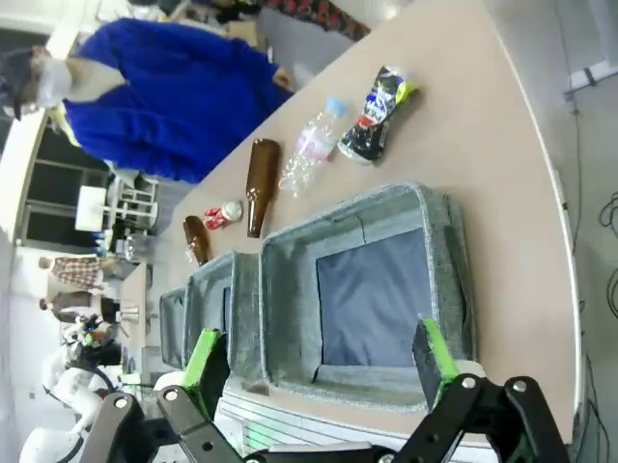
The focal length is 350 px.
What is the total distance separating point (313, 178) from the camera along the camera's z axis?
1.915 feet

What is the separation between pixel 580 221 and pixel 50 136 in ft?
19.170

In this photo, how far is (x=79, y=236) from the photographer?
16.229 feet

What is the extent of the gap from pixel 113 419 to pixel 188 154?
103.9cm

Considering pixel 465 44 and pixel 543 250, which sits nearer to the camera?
pixel 543 250

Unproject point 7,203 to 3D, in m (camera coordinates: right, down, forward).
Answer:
(-4.501, -0.537, 3.798)

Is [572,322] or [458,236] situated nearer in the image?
[572,322]

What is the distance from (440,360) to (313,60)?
221.7cm

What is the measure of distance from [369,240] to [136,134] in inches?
31.69

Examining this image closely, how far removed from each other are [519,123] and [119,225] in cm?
550.6

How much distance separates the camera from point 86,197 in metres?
4.409

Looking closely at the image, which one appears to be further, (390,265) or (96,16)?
(96,16)

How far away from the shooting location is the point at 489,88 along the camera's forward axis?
0.338 m

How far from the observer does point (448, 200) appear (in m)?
0.357

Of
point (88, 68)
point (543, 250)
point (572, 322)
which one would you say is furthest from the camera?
point (88, 68)

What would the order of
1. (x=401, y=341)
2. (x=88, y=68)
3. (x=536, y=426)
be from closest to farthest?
(x=536, y=426) → (x=401, y=341) → (x=88, y=68)

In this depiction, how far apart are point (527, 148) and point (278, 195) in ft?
1.506

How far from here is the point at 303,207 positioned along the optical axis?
1.959 feet

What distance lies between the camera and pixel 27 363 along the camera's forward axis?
368.5 centimetres

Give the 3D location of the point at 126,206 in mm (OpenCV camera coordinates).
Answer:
(-2719, -479, 4728)

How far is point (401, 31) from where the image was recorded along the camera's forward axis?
0.451 meters

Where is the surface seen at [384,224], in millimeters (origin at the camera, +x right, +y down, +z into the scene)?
(93, -18, 427)

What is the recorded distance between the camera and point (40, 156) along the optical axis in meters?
4.052
